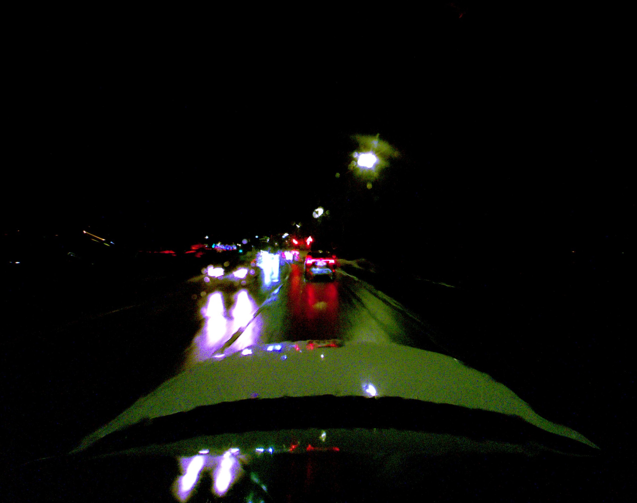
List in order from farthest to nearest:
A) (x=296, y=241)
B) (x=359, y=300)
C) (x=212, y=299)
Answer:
(x=296, y=241) → (x=212, y=299) → (x=359, y=300)

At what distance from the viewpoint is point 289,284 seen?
36.4 ft

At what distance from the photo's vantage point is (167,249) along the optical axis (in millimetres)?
19659

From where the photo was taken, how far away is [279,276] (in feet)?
49.6

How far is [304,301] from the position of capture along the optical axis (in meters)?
7.15

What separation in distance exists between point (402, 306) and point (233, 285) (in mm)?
8015

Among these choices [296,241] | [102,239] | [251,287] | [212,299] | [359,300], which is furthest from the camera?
[296,241]

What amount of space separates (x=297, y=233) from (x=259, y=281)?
47847mm

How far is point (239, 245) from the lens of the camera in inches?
934

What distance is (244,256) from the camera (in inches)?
515

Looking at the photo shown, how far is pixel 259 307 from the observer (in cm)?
660

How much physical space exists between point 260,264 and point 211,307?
642 cm

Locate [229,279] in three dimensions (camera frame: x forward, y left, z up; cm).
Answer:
(1129, 441, -138)

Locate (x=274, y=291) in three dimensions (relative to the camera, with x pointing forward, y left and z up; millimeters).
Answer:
(9090, 1852, -1561)

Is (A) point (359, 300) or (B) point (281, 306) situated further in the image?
(A) point (359, 300)

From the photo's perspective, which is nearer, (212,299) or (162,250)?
(212,299)

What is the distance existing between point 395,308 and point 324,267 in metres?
6.34

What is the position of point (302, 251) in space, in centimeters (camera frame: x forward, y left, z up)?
(3257, 276, -20)

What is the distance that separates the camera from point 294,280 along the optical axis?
12.6 m

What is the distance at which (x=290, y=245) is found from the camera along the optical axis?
3971cm

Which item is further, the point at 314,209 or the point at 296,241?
the point at 314,209

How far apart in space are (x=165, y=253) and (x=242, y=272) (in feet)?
38.6

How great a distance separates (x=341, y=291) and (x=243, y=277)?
16.7 ft
